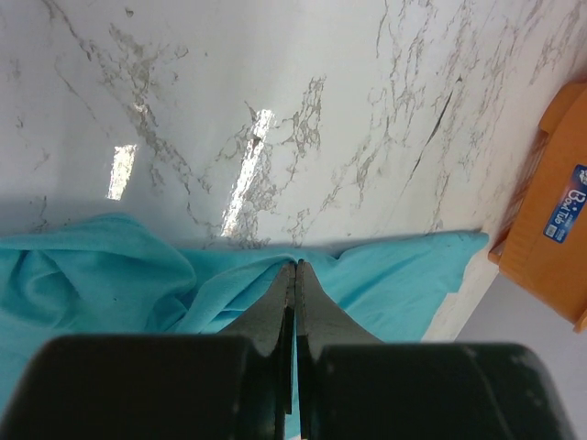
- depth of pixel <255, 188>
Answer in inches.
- 9.1 in.
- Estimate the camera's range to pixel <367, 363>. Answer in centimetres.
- 3.2 cm.
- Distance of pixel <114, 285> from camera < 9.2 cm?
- No.
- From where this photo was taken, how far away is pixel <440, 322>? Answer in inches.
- 26.2 in.
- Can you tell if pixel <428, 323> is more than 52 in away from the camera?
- No.
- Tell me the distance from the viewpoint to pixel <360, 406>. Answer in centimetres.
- 2.9 cm.
